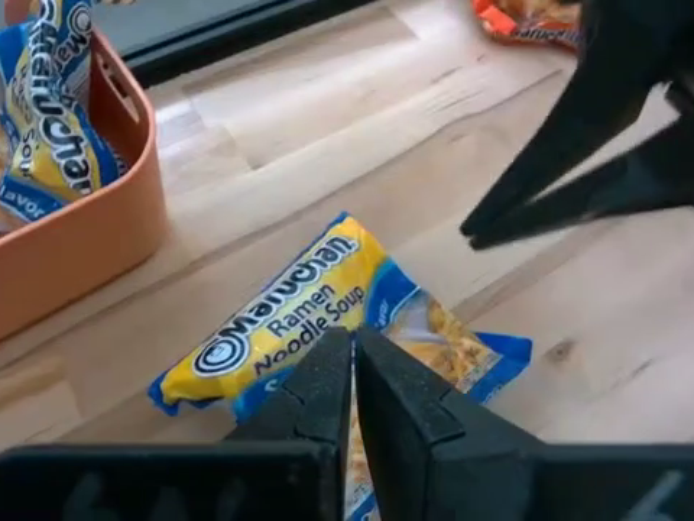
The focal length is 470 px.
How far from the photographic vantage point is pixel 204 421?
21.0cm

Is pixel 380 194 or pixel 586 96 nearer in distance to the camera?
pixel 586 96

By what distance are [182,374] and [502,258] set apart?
178mm

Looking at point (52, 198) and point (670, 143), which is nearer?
point (670, 143)

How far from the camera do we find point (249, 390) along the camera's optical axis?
186 mm

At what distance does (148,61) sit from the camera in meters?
0.290

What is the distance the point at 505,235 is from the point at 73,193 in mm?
170

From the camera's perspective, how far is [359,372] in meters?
0.090

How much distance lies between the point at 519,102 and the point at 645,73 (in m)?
0.202

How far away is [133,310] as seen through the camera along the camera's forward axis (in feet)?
0.754

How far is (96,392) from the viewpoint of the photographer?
210 millimetres

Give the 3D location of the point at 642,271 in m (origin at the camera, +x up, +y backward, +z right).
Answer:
(-0.006, -0.271, 0.163)

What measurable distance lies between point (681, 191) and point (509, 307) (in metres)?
0.127

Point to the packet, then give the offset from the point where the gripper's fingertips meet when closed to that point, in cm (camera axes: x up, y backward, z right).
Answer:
[320, 304], offset (0.1, -9.6, -1.3)

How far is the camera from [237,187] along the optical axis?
27.1 centimetres

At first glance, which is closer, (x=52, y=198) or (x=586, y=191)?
(x=586, y=191)

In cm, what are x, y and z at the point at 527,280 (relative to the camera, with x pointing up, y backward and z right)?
(-1.1, -26.1, 9.7)

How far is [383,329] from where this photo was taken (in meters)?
0.210
